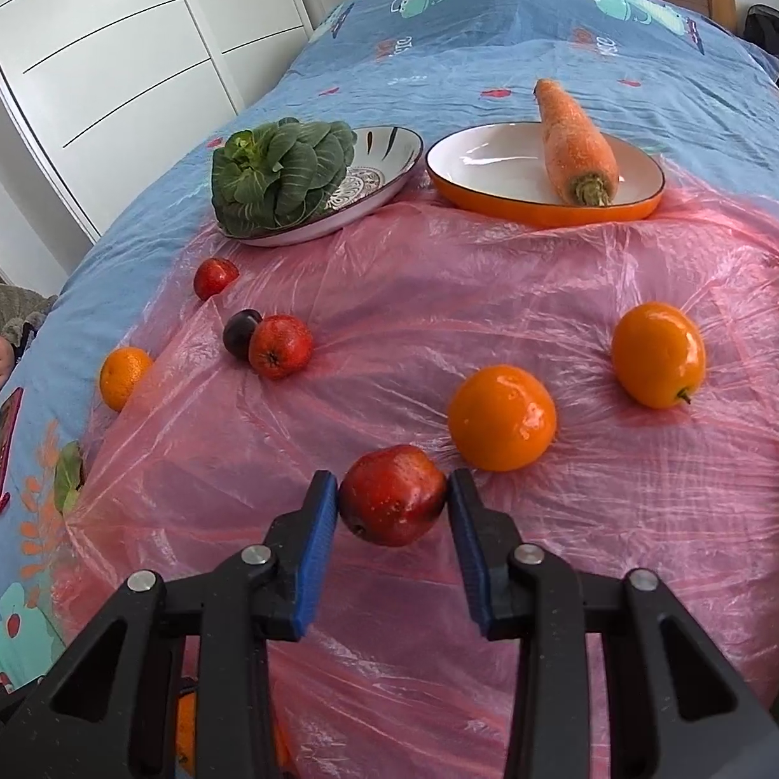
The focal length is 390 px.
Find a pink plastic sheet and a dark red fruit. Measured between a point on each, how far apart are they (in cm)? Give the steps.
Pink plastic sheet: at (708, 493), depth ≈ 10.2 cm
Dark red fruit: at (393, 490), depth ≈ 11.0 cm
Difference across the image ≈ 11.3 cm
Depth difference = 11.0 - 10.2 = 0.8 cm
Total distance = √(difference across the image² + depth difference²) = √(11.3² + 0.8²) = 11.3 cm
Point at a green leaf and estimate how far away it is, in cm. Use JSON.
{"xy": [298, 163], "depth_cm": 22.6}
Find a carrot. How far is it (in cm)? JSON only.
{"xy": [580, 163], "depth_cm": 18.9}
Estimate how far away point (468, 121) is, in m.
0.341
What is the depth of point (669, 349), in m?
0.114
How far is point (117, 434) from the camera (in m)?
0.163
